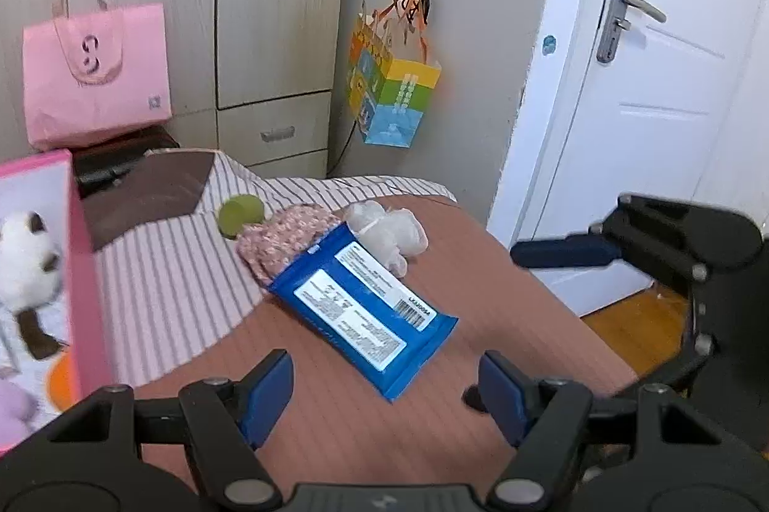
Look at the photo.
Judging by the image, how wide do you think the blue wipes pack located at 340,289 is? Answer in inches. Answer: Just about 2.7 inches.
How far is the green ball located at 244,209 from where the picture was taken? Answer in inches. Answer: 16.4 inches from the camera.
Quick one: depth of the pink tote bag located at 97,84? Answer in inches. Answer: Looks like 28.4 inches.
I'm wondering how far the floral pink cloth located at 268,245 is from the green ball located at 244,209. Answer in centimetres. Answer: About 7.8 centimetres apart.
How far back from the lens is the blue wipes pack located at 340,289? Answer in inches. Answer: I'd estimate 13.6 inches.
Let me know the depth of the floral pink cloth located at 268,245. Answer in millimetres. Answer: Estimated at 359 millimetres.
